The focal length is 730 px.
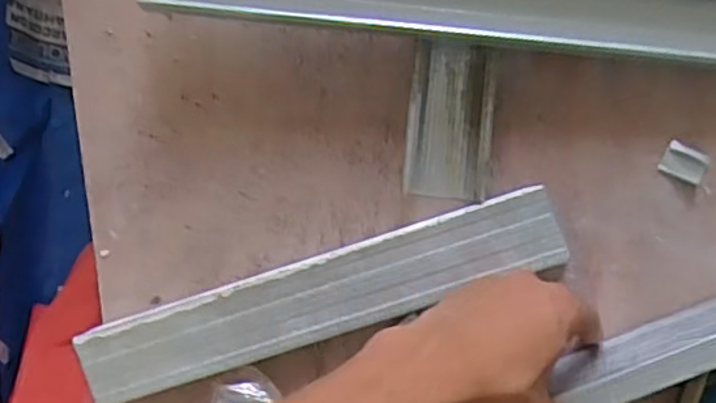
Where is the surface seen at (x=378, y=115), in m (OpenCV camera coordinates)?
(0.013, -0.054, 0.463)

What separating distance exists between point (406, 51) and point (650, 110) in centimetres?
15.4

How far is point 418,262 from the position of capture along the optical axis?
451mm

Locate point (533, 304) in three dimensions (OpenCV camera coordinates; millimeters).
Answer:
(90, 52, 375)

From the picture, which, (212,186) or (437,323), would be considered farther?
(212,186)

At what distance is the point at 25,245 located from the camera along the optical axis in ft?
3.750

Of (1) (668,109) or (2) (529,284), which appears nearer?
(2) (529,284)

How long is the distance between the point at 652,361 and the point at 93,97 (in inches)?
14.77

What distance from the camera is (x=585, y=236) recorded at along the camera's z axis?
1.517 ft

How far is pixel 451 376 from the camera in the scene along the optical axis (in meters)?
0.330

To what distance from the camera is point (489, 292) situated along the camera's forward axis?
1.242 ft

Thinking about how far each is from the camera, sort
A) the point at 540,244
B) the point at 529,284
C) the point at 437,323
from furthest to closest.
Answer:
1. the point at 540,244
2. the point at 529,284
3. the point at 437,323

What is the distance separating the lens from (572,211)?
46.2cm

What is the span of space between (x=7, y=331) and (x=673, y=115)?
1.019 meters

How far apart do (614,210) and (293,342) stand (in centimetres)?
21.8

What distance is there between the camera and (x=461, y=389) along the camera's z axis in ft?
1.082

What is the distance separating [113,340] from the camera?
467 mm

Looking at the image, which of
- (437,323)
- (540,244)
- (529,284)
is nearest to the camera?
(437,323)

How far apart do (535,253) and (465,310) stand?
9.7 cm

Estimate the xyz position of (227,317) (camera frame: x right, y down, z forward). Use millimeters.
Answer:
(-81, 72, 459)

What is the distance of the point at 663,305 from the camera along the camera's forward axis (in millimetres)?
460

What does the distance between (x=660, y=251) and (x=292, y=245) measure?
0.232m
